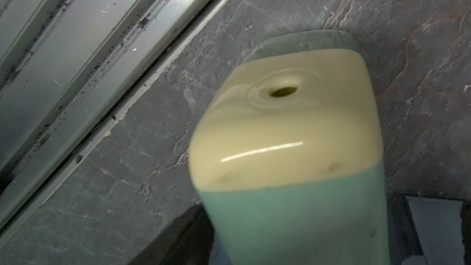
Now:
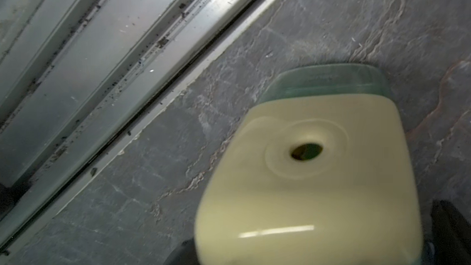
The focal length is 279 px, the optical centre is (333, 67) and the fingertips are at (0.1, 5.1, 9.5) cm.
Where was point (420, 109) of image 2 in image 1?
[390, 71]
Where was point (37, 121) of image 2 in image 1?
[19, 107]
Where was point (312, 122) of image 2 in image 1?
[288, 71]
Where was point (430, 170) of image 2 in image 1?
[402, 127]
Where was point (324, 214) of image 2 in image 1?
[299, 129]
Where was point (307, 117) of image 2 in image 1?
[284, 68]
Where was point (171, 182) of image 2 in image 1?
[159, 159]
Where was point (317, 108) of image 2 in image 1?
[292, 62]
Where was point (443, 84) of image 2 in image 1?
[409, 46]
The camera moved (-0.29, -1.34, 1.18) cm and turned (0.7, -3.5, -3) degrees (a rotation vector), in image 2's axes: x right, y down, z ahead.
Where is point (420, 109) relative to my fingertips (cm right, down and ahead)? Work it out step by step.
In image 1: (390, 71)
Lens distortion: small
Without the rotation = (390, 71) rotated by (-0.7, 3.5, 3) degrees = (408, 78)
Parallax in y = 78 − 109 = -31 px
Pixels from centre = 78 − 67 = 11 px
Depth = (focal length × move down − pixels from centre × move ahead) / parallax = (279 × (-1.34) − 11 × 1.18) / (-31) = (-373.86 − 12.98) / (-31) = -386.84 / (-31) = 12.5 cm
Right of the camera ≈ 3.9 cm
Down from the camera ≈ 1.7 cm
From the fingertips = (right, down, depth) − fingertips = (3.9, 1.7, 12.5) − (0.1, 5.1, 9.5) = (3.8, -3.4, 3.0) cm
Would the fingertips close on that exact spot? no
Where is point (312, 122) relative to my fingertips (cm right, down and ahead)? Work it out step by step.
In image 1: (288, 71)
Lens distortion: small
Without the rotation = (288, 71) rotated by (-0.7, 3.5, 3) degrees = (305, 72)
Parallax in y = 72 − 122 = -50 px
Pixels from centre = 72 − 67 = 5 px
Depth = (focal length × move down − pixels from centre × move ahead) / parallax = (279 × (-1.34) − 5 × 1.18) / (-50) = (-373.86 − 5.9) / (-50) = -379.76 / (-50) = 7.6 cm
Right of the camera = (x − centre x) × depth / focal length = (312 − 333) × 7.6 / 279 = -0.6 cm
Down from the camera = (y − centre y) × depth / focal length = (122 − 67) × 7.6 / 279 = 1.5 cm
From the fingertips = (right, down, depth) − fingertips = (-0.6, 1.5, 7.6) − (0.1, 5.1, 9.5) = (-0.7, -3.6, -1.9) cm
Would the fingertips close on that exact spot? no
